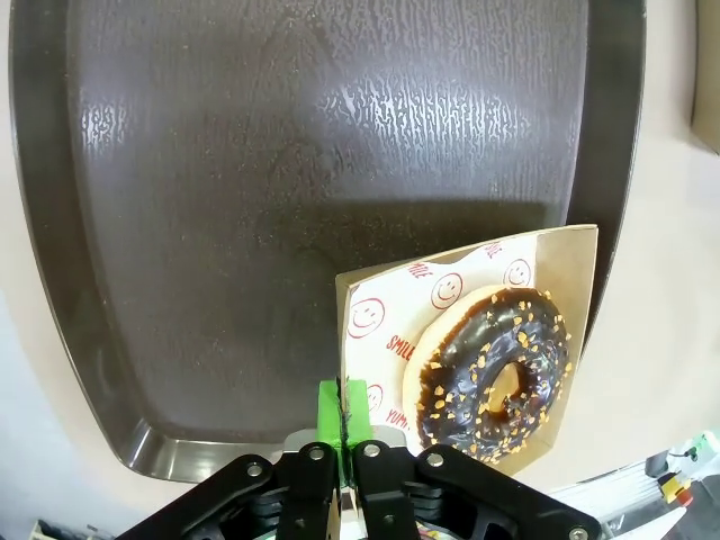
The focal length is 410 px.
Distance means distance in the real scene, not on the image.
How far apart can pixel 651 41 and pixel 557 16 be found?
7.4 cm

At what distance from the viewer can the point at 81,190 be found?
167 mm

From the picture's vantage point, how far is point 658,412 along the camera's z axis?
1.005ft

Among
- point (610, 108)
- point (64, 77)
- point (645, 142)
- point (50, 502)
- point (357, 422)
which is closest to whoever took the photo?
point (357, 422)

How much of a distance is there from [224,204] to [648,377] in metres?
0.347

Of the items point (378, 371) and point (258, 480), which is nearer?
point (258, 480)

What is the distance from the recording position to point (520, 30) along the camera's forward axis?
6.11 inches

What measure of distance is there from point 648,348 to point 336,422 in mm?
277

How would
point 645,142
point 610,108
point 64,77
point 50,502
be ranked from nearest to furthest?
point 64,77 < point 610,108 < point 645,142 < point 50,502

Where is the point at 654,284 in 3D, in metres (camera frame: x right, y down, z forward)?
(0.212, 0.004, 0.233)

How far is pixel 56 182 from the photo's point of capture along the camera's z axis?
15.7 centimetres

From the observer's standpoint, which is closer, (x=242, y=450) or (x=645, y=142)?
(x=645, y=142)

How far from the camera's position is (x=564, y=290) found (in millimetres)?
182

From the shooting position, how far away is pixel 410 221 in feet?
0.633

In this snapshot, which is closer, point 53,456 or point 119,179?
point 119,179

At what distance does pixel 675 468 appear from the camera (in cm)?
62.3

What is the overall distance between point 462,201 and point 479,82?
0.191 ft

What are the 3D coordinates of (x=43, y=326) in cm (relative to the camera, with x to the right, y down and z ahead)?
(-19.3, 3.0, 20.2)

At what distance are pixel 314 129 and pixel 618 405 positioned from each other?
321 mm

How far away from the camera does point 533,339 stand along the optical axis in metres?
0.164

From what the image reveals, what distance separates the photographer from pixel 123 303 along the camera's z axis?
0.646 ft

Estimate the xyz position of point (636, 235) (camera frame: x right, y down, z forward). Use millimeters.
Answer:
(179, -27, 214)

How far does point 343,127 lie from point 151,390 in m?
0.190
